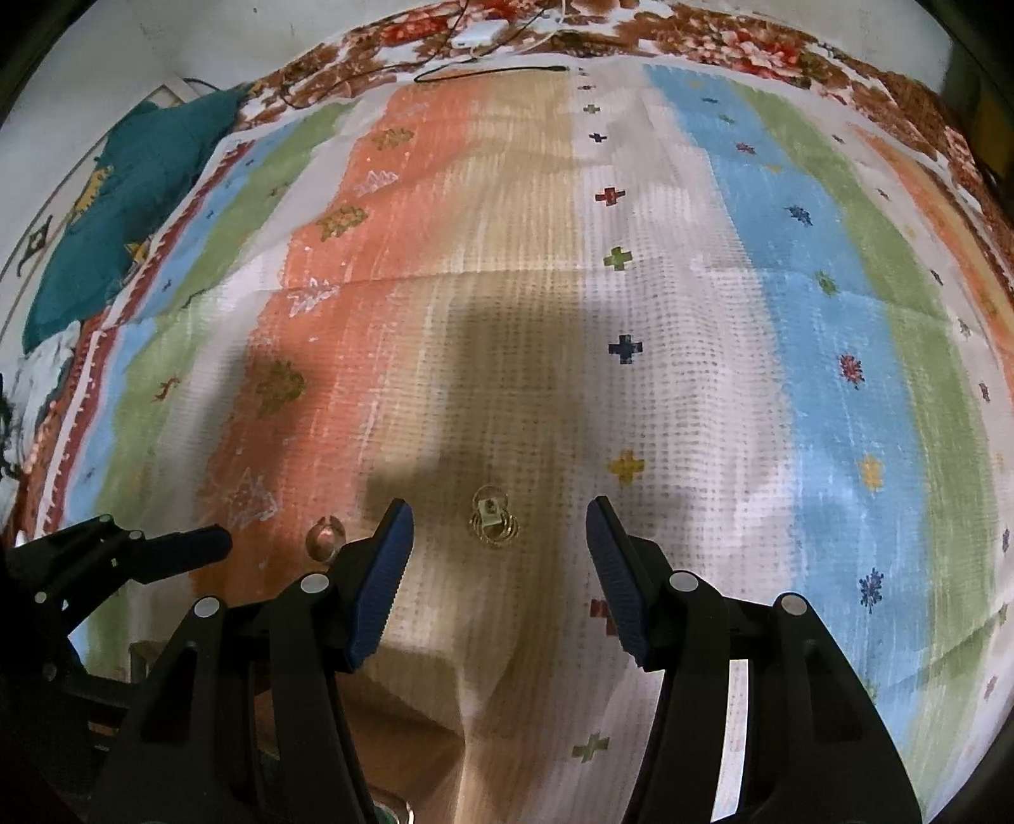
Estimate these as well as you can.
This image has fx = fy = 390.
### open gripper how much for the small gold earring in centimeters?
1.7 cm

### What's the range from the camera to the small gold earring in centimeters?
15.7 cm

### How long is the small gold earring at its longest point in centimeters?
2.6 cm

